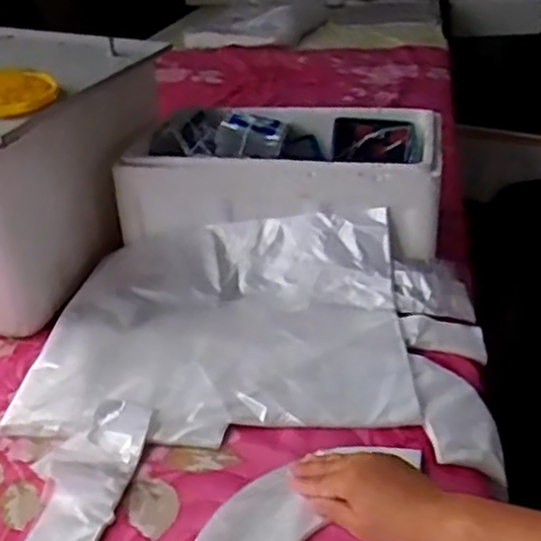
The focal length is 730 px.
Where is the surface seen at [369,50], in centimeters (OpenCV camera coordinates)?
(27.6, -61.1, 203.5)

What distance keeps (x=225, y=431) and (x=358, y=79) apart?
128.8 centimetres

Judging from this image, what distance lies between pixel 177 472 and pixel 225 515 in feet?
0.24

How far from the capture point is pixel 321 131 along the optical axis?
3.453 feet

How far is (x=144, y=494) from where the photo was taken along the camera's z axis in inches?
24.53

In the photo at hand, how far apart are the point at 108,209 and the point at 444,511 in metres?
0.54

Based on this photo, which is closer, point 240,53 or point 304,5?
point 240,53

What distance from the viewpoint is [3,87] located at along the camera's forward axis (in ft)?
2.62

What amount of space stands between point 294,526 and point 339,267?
0.34 meters

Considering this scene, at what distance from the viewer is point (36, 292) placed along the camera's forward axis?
820 mm

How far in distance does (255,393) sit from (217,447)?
0.225 ft

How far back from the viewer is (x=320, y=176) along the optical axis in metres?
0.84

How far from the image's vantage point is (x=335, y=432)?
67.9 cm

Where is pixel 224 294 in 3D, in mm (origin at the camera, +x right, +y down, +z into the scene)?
(-54, 28, 855)

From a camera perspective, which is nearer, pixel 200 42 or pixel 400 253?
pixel 400 253

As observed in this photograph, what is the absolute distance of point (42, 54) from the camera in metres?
1.08

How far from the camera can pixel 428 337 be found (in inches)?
31.20

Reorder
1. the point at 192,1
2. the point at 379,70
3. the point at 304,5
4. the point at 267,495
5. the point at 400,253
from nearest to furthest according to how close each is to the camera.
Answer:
the point at 267,495, the point at 400,253, the point at 379,70, the point at 304,5, the point at 192,1

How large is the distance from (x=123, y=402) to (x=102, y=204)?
0.28 meters

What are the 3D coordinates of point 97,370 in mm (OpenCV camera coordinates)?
(-175, 101, 736)

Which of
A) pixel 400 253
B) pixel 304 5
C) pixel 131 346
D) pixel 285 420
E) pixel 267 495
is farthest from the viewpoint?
pixel 304 5

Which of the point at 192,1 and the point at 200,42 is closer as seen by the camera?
the point at 200,42

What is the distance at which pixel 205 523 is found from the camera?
1.946 feet
